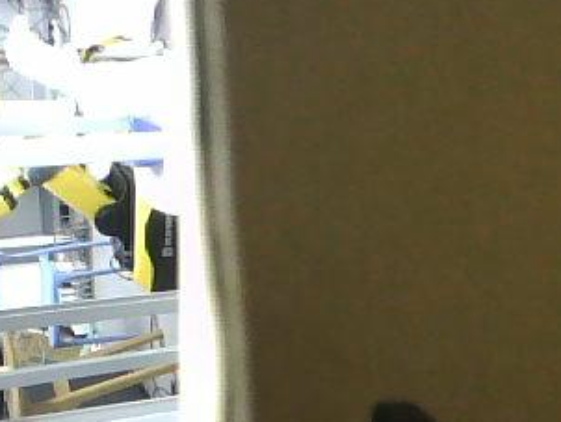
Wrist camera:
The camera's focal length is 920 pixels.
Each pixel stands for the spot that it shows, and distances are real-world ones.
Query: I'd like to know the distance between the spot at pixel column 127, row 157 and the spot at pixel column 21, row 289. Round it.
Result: 311 centimeters.
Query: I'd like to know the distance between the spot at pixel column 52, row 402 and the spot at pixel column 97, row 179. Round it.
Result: 88 centimeters.
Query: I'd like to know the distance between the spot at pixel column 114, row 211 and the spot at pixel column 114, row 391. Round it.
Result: 70 centimeters.
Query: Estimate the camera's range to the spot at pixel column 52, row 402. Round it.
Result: 338 centimeters.
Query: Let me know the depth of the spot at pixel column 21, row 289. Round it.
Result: 472 centimeters.
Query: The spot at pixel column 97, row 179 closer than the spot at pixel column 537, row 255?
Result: Nope.
